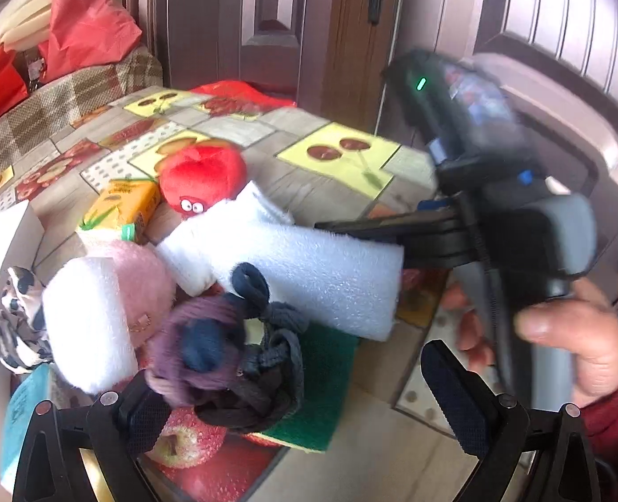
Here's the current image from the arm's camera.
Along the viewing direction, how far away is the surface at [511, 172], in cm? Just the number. 7.8
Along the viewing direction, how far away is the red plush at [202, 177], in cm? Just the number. 17.8
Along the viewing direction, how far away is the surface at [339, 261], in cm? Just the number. 11.8
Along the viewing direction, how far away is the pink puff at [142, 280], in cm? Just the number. 12.0
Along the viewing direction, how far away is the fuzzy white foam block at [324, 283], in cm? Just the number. 12.0
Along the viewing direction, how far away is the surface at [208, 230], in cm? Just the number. 14.9
